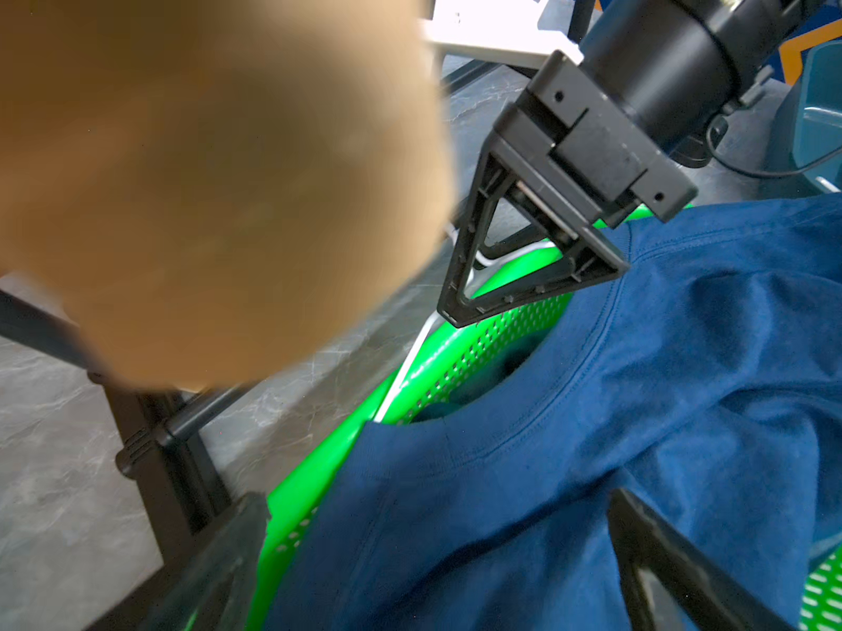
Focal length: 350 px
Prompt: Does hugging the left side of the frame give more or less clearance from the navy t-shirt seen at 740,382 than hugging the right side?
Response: more

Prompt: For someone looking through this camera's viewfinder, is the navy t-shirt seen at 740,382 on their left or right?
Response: right

